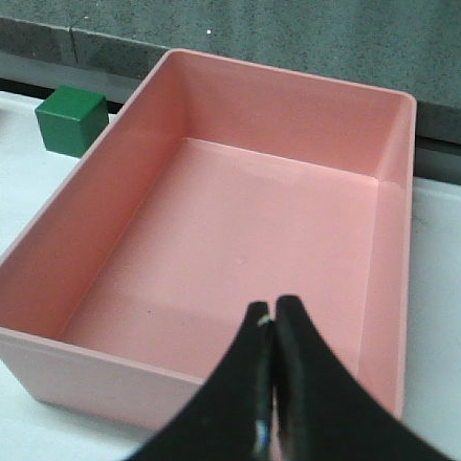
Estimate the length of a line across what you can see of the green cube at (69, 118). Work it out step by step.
Real size ≈ 6.7 cm
Edge pixels: (62, 153), (77, 89)
Size in the image = √((77 − 62)² + (153 − 89)²) = 66 px
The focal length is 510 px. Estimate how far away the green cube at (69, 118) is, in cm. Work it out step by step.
Distance = focal length × real size ÷ size in the image = 510 × 6.7 ÷ 66 = 51.8 cm
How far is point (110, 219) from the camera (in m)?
0.426
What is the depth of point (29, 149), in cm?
53.2
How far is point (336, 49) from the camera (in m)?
0.552
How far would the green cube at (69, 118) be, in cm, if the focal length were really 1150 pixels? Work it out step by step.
Distance = focal length × real size ÷ size in the image = 1150 × 6.7 ÷ 66 = 116.7 cm
